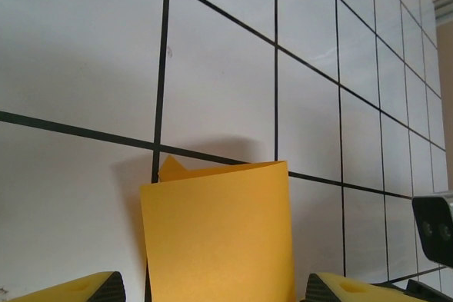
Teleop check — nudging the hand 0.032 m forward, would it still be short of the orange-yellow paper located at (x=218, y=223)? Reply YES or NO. YES
